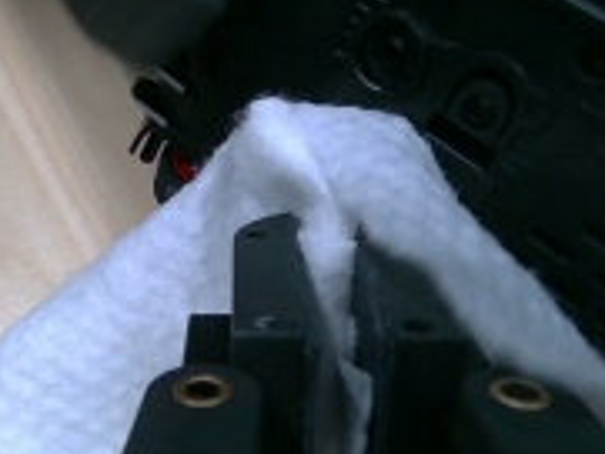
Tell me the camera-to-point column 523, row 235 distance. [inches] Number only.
3.4
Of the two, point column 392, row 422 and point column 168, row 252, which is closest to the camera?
point column 392, row 422
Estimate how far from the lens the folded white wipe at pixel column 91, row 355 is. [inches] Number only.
4.1
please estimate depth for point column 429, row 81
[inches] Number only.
3.5
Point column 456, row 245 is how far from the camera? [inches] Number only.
3.4
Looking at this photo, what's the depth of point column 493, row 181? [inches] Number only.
3.4
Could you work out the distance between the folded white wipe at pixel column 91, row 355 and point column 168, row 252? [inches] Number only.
0.7
